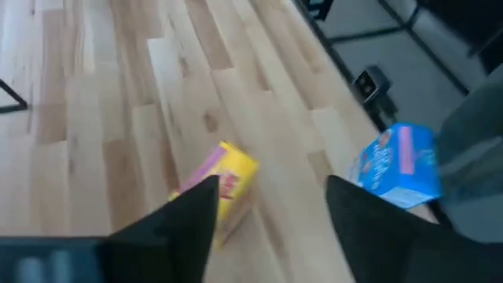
Along the tool axis, the blue cereal box @ x=394, y=170 sits beyond the tool tip by 12.9 centimeters.
For alignment with the blue cereal box @ x=394, y=170, the direction of travel is right.
